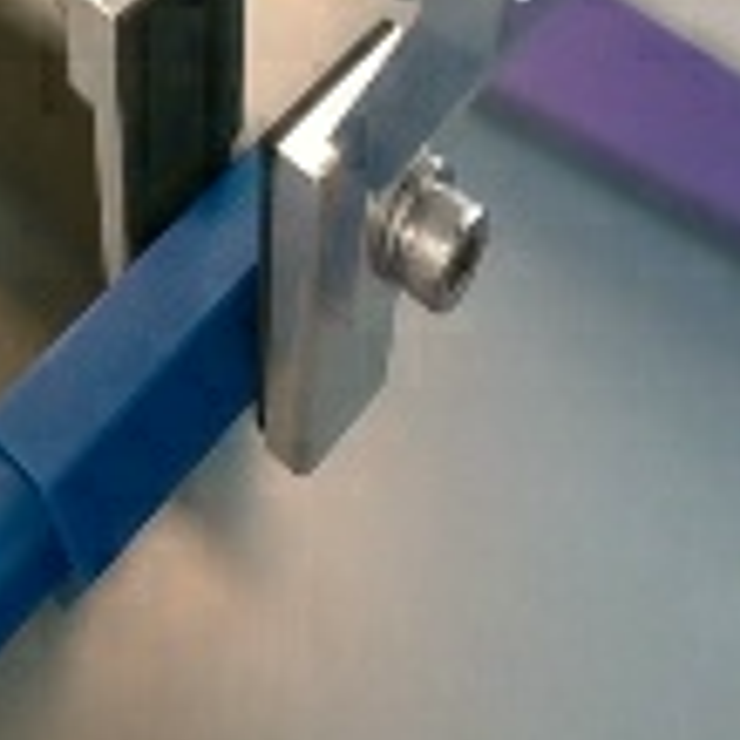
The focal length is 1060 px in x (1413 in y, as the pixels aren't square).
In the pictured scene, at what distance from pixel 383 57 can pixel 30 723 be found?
12.5cm

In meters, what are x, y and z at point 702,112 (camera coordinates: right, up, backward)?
(0.086, 0.050, -0.306)

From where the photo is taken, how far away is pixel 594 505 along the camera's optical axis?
254 mm

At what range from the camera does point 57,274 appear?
0.868 ft

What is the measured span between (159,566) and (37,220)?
0.299 feet

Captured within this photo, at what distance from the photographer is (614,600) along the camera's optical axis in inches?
9.37

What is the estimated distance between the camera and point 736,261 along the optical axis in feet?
1.034

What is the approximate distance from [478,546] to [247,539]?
0.051 meters

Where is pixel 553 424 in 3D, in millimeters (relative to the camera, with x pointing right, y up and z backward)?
(43, -11, -268)

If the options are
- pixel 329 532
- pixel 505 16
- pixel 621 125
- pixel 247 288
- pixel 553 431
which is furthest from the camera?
pixel 621 125

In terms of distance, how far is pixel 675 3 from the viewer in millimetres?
73

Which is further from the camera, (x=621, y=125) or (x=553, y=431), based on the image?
(x=621, y=125)

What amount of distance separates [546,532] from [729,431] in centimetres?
5.7

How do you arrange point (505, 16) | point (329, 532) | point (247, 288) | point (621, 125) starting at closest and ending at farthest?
point (505, 16)
point (247, 288)
point (329, 532)
point (621, 125)

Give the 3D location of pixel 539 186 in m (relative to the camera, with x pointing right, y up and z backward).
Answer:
(0.047, 0.039, -0.325)

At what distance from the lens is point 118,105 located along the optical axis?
0.473ft

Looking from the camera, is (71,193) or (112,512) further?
(71,193)

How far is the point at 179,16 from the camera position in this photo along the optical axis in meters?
0.147

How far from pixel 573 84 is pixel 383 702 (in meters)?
0.164

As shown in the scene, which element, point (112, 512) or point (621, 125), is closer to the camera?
point (112, 512)

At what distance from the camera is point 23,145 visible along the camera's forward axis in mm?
272

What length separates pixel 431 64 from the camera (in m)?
0.129

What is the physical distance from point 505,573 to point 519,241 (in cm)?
9.3
